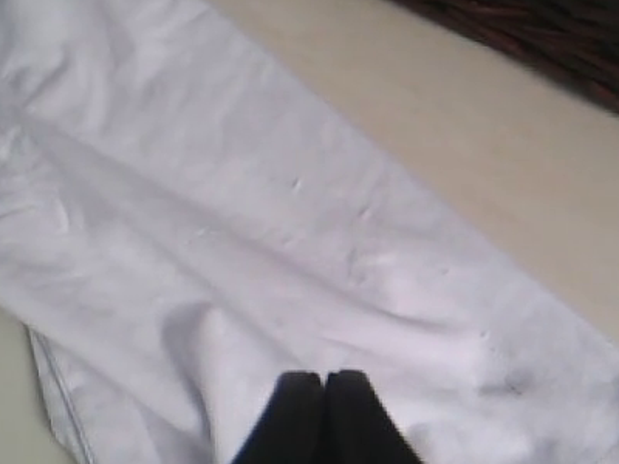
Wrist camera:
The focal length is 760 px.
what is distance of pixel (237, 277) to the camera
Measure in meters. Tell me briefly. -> The depth of pixel (237, 277) is 0.342 m.
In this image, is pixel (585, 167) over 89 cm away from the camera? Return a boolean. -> False
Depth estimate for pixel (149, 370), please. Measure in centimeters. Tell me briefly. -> Relative to the camera, pixel (149, 370) sits at a depth of 33.0 cm.
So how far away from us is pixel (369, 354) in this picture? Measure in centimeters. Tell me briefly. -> Pixel (369, 354) is at a depth of 33.0 cm.
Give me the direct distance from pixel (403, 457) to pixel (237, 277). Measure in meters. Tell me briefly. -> A straight line from pixel (403, 457) to pixel (237, 277) would be 0.256 m long.
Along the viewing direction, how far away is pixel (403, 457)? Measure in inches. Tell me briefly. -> The estimated depth of pixel (403, 457) from the camera is 3.5 in.
